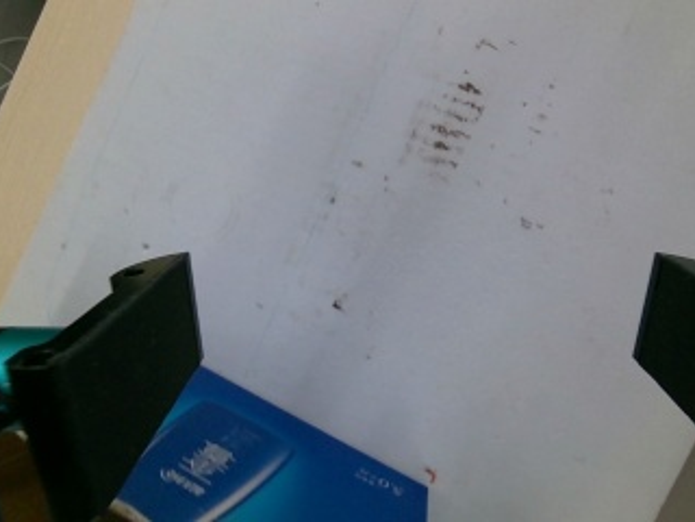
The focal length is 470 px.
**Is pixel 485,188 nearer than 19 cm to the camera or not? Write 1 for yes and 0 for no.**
0

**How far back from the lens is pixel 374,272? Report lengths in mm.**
Around 339 mm

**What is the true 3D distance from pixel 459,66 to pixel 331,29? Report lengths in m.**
Around 0.098 m

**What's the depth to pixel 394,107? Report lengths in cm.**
Around 33.8 cm

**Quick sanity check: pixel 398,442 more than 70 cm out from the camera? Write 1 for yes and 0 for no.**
0

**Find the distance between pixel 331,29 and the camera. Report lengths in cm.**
Around 34.8 cm

